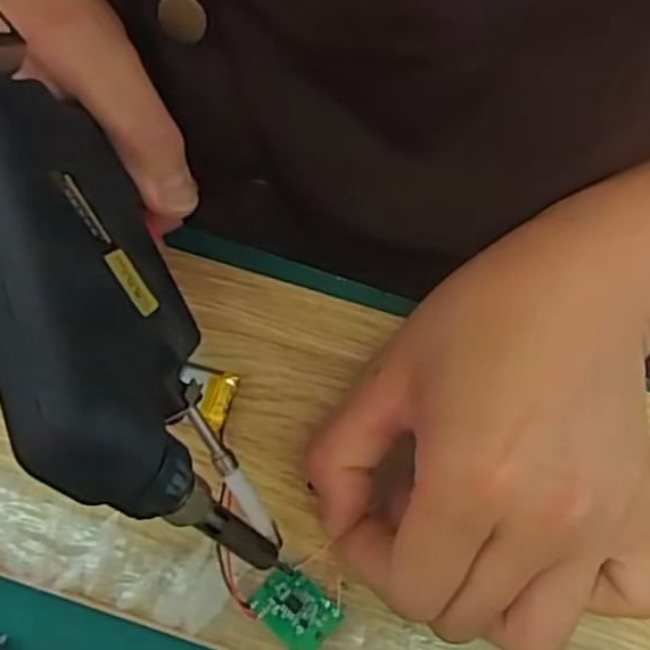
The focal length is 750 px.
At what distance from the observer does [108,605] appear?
0.782 feet

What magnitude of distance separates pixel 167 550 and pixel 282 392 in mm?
61

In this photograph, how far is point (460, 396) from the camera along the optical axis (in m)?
0.19

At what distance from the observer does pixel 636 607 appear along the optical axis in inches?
8.08

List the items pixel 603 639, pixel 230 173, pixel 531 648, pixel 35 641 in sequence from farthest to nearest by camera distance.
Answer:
pixel 230 173 → pixel 35 641 → pixel 603 639 → pixel 531 648

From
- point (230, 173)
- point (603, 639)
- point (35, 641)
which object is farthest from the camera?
point (230, 173)

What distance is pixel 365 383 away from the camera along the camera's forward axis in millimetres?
222

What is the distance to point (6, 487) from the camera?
0.25 metres

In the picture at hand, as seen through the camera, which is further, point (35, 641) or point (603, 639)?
point (35, 641)

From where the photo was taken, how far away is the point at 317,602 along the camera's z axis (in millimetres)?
229

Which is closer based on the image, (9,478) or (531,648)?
(531,648)

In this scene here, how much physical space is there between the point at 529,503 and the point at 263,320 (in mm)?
121

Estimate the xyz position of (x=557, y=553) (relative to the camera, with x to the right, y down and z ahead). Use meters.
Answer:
(0.062, 0.060, 0.190)

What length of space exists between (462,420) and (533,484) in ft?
0.08

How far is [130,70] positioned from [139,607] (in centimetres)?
16.3

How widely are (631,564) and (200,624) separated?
12.9 centimetres

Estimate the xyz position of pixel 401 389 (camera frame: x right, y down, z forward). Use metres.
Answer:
(0.023, 0.018, 0.211)

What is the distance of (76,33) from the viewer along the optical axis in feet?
0.75

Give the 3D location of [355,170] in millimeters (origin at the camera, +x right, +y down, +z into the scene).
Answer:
(13, -58, 280)

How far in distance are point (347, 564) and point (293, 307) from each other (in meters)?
0.09

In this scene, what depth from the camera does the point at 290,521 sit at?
0.797 feet

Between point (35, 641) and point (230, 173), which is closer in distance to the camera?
point (35, 641)

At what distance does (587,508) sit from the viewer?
0.18m
